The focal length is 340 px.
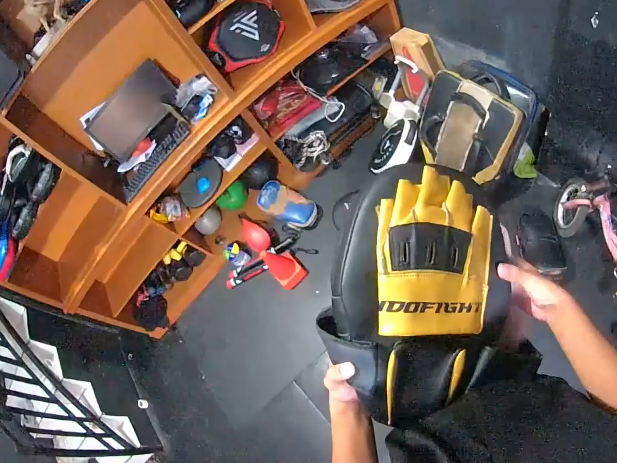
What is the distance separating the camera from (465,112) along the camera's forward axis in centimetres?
127.4

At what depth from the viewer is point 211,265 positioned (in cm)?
205.3

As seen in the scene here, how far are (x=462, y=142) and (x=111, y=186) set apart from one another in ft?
5.42

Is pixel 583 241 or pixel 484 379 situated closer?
pixel 484 379

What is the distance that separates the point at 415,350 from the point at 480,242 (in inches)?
6.13

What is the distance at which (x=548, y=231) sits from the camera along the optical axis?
1.30 m

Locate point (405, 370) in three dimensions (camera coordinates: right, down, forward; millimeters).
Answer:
(115, 174, 385)

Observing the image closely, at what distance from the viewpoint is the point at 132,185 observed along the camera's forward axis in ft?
4.71

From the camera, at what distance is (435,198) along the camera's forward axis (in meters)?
0.38

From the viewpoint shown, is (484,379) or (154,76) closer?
(484,379)

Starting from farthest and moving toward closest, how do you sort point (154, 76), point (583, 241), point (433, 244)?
1. point (154, 76)
2. point (583, 241)
3. point (433, 244)

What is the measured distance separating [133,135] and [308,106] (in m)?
0.94

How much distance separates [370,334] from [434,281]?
10.1 cm

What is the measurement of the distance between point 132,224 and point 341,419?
1.43 metres

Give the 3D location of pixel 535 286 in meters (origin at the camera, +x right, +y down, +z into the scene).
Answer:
(0.296, 0.074, 0.371)

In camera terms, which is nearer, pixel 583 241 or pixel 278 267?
pixel 583 241

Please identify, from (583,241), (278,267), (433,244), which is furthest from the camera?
(278,267)

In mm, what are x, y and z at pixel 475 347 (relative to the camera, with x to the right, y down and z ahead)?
(212, 153, 384)

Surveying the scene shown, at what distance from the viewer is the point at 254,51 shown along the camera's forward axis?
1.38 meters

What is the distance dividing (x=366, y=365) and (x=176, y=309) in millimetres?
1912

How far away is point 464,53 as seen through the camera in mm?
1372

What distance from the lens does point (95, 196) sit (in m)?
1.45

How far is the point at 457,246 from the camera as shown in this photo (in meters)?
0.36
